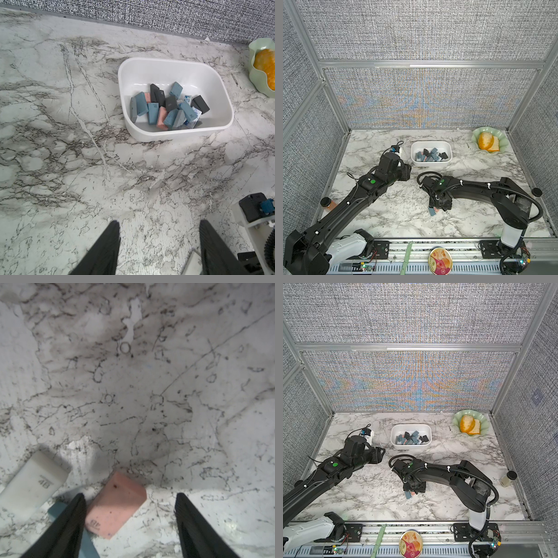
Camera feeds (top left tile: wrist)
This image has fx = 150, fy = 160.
What is the remaining forward travel for the fingers to reach the storage box seen at (170, 135), in inches?
7.7 in

How much lateral travel brings the tool tip in line with the storage box seen at (170, 135), in inches?
Right: 1.0 in

